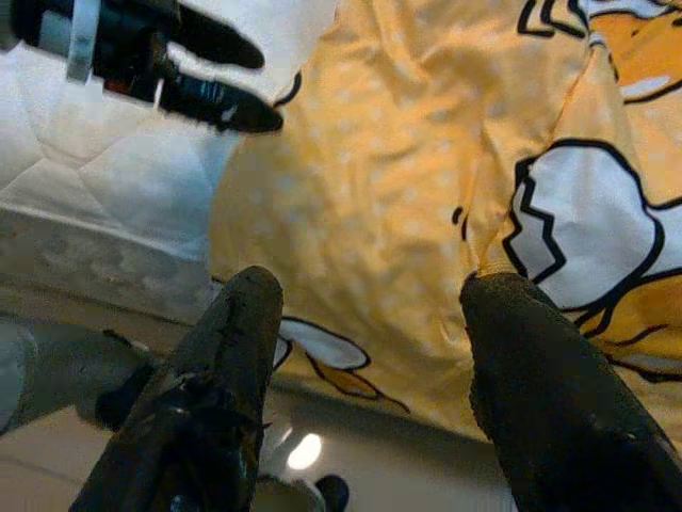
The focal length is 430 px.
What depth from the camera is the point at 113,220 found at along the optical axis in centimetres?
42.2

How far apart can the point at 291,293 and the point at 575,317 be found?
0.230m

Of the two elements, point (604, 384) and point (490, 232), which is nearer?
point (604, 384)

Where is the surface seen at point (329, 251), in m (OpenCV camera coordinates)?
(-0.006, -0.003, 0.346)

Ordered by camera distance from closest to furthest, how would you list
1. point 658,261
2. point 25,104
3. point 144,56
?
1. point 144,56
2. point 658,261
3. point 25,104

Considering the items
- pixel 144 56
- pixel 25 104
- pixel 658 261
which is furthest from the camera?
pixel 25 104

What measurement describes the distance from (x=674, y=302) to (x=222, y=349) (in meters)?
0.326

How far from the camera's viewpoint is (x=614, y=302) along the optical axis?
29.5 centimetres

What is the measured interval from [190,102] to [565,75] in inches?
9.40

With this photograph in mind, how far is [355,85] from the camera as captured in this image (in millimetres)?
351

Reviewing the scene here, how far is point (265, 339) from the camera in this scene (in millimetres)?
81

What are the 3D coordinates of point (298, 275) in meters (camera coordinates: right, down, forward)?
(-0.033, 0.017, 0.370)

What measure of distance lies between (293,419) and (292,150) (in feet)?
2.020

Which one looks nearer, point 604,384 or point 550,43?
point 604,384

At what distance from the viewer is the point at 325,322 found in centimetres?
40.4

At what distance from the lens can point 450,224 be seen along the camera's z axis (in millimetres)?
319

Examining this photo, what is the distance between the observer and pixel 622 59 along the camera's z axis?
1.156 ft

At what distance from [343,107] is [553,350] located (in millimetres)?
310

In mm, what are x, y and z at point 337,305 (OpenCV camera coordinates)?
(0, 44, 380)

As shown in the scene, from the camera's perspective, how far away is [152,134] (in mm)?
390

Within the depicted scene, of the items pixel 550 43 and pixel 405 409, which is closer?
pixel 550 43

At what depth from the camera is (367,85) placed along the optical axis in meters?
0.351

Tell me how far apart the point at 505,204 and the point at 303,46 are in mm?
246
